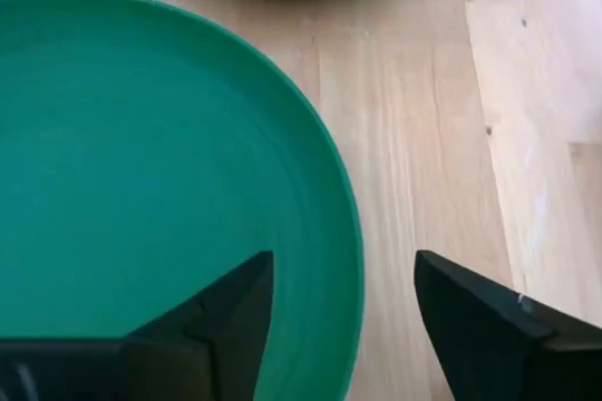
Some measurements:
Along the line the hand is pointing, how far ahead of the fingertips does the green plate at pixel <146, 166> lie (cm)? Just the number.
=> 7.8
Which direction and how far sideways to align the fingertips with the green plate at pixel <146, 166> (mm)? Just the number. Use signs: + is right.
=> -91
